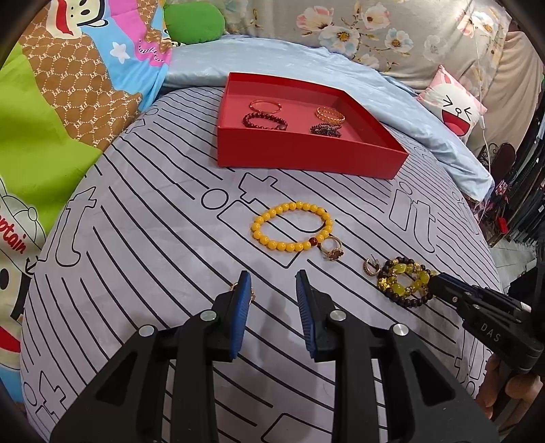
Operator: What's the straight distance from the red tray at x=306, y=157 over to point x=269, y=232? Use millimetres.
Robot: 97 mm
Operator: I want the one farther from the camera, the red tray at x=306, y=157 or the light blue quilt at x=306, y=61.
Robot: The light blue quilt
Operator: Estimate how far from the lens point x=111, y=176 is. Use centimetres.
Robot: 18 cm
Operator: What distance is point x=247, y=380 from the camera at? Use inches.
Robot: 4 in
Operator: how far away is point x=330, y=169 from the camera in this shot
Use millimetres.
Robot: 240 mm
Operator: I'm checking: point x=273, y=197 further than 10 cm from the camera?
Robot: Yep
